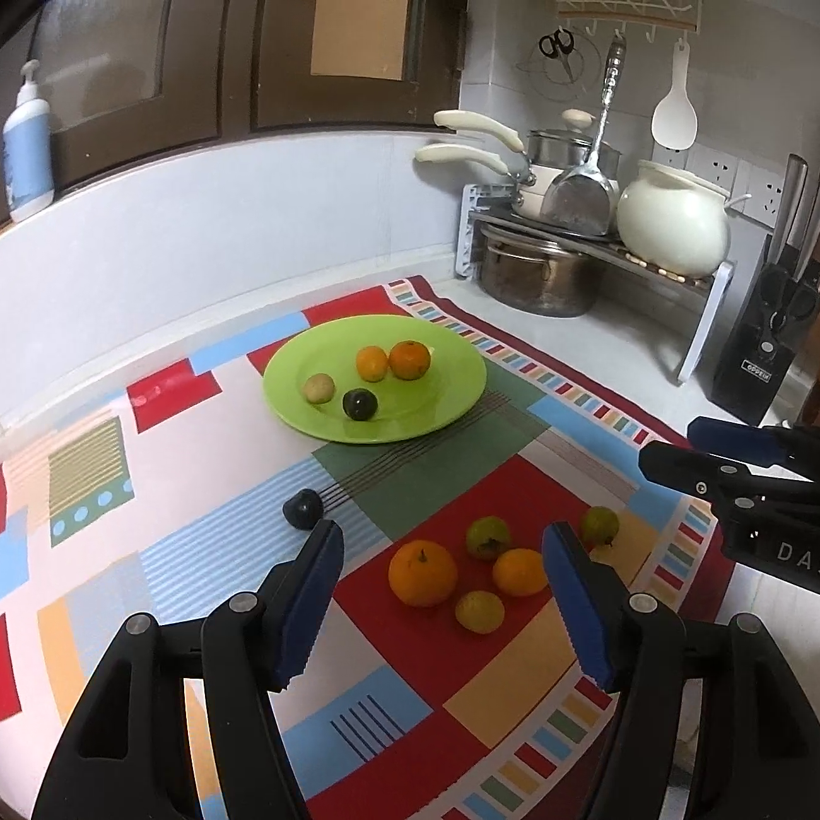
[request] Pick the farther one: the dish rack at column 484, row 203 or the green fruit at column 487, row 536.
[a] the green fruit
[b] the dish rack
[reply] [b] the dish rack
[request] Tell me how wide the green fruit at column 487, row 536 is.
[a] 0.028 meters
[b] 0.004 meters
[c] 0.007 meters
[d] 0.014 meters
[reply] [a] 0.028 meters
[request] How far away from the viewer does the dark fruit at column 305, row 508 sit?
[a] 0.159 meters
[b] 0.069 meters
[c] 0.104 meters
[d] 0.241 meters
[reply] [d] 0.241 meters
